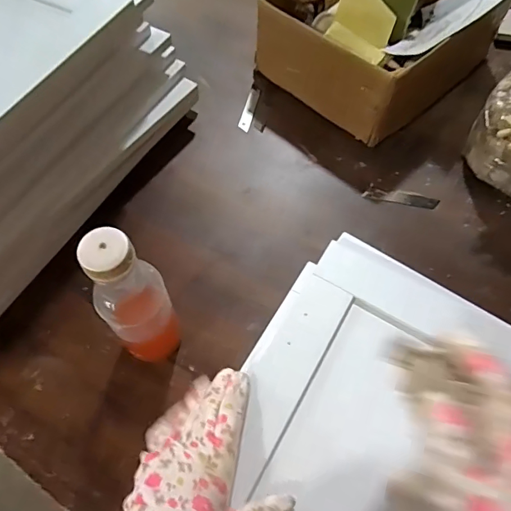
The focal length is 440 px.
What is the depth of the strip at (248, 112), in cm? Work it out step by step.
Endpoints: (257, 88), (242, 130)
Real size ≈ 6.8 cm
Size in pixels = √((257 - 242)² + (130 - 88)²) = 45 px
Distance = focal length × real size / size in pixels = 440 × 6.8 / 45 = 66.5 cm
